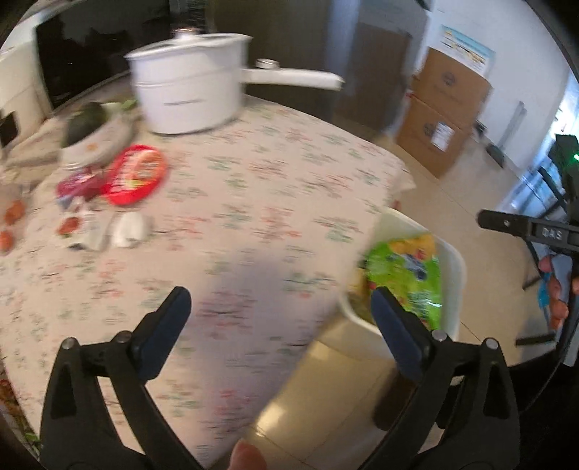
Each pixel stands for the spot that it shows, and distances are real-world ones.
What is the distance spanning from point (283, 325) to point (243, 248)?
0.095 m

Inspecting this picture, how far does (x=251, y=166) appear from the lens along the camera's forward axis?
1.074 ft

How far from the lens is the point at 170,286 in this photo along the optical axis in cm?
20.9

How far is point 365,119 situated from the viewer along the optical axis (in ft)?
2.432

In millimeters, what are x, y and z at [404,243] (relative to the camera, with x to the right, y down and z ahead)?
(209, 25, 332)

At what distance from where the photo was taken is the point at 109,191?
25.0 centimetres

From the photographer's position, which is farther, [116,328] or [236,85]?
[236,85]

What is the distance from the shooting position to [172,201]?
27.4 centimetres

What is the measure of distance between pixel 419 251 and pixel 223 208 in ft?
0.994

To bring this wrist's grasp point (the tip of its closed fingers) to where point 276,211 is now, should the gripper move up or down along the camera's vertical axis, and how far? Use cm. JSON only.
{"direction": "up", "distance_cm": 5.5}

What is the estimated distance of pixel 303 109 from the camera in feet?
1.940

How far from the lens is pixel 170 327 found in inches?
3.16

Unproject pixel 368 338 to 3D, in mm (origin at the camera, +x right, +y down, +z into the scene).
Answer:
(127, 159, 275)

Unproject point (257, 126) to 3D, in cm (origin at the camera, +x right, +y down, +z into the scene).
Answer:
(-4.5, -19.8, 40.3)

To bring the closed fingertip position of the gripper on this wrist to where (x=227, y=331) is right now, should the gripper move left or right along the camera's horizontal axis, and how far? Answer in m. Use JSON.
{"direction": "left", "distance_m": 0.050}

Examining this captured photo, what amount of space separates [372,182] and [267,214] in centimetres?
18.4

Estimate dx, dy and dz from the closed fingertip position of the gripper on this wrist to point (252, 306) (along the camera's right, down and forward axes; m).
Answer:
(-0.027, 0.042, 0.075)

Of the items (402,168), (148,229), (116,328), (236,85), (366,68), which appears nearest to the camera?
(116,328)

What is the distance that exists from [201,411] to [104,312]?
14.7 centimetres

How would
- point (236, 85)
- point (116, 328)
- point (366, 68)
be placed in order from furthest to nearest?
1. point (366, 68)
2. point (236, 85)
3. point (116, 328)

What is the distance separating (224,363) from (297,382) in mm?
339

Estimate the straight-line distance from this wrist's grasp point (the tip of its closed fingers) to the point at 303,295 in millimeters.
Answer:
95

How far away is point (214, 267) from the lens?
22.7cm

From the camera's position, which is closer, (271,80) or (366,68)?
(271,80)

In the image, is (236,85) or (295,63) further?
(295,63)

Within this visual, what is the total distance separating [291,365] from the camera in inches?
6.99

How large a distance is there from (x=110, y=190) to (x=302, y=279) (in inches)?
11.50
